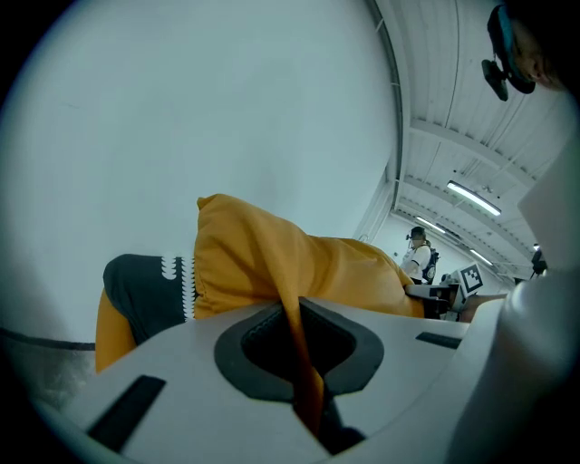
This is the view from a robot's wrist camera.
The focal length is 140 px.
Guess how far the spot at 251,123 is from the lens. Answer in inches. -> 13.7 in.
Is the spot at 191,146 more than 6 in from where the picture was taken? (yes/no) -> Yes.
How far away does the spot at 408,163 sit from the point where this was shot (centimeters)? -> 225.5 cm.
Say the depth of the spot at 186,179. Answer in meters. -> 0.300 m.
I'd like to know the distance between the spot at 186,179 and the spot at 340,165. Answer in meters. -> 0.840 m.
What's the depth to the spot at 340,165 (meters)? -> 0.808 m.
